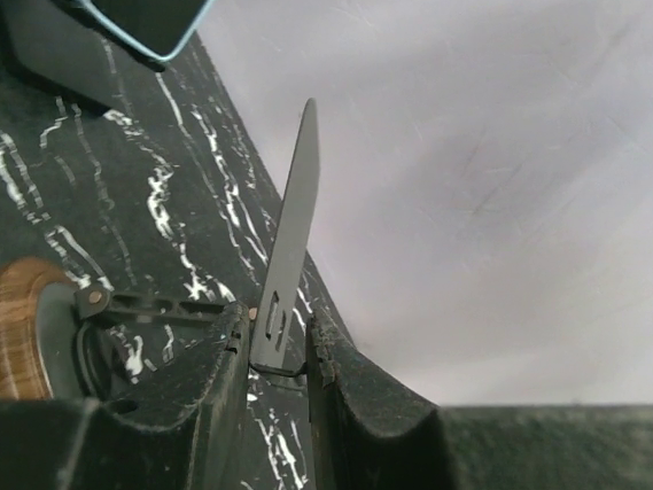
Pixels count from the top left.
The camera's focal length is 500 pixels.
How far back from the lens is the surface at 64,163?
239 millimeters
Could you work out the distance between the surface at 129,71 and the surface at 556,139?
407 millimeters
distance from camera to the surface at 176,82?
413 millimeters
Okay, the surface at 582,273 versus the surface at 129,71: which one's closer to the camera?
the surface at 129,71
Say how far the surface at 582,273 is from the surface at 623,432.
568 millimeters
